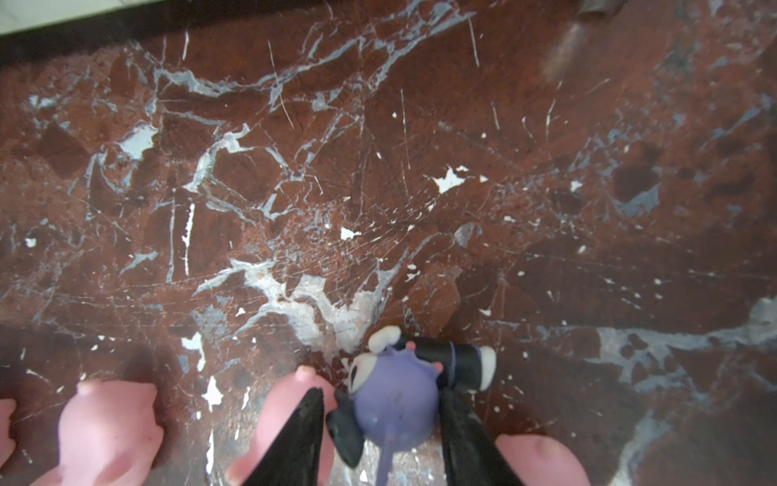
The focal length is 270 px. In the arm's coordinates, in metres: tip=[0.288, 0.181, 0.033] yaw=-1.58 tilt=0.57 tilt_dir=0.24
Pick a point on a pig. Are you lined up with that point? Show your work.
Pig: pixel (287, 392)
Going straight down, the gripper lands at: (375, 401)
Error right in the image ~ -0.039 m
Error up in the image ~ -0.004 m
Image right, in the arm's axes = (cos(yaw), sin(yaw)) = (cos(-1.58), sin(-1.58)) = (-0.009, -1.000)
Image up, in the arm's axes = (-sin(yaw), cos(yaw)) = (1.000, -0.009)
Move = error right * image right + error up * image up = -0.039 * (-0.009, -1.000) + (-0.004) * (1.000, -0.009) = (-0.004, 0.039) m
Target = tip + move = (0.288, 0.181) + (-0.004, 0.039) = (0.284, 0.220) m
Length of the move = sqrt((-0.004)**2 + 0.039**2) = 0.039 m
Lined up (within 0.02 m)? 0.039 >= 0.02, so no
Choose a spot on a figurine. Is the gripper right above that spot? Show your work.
Figurine: pixel (111, 432)
Going straight down, the gripper lands at: (375, 401)
Error right in the image ~ -0.108 m
Error up in the image ~ -0.019 m
Image right, in the arm's axes = (cos(yaw), sin(yaw)) = (cos(-1.58), sin(-1.58)) = (-0.009, -1.000)
Image up, in the arm's axes = (-sin(yaw), cos(yaw)) = (1.000, -0.009)
Move = error right * image right + error up * image up = -0.108 * (-0.009, -1.000) + (-0.019) * (1.000, -0.009) = (-0.018, 0.108) m
Target = tip + move = (0.288, 0.181) + (-0.018, 0.108) = (0.270, 0.289) m
Length of the move = sqrt((-0.018)**2 + 0.108**2) = 0.109 m
Lined up (within 0.02 m)? 0.109 >= 0.02, so no
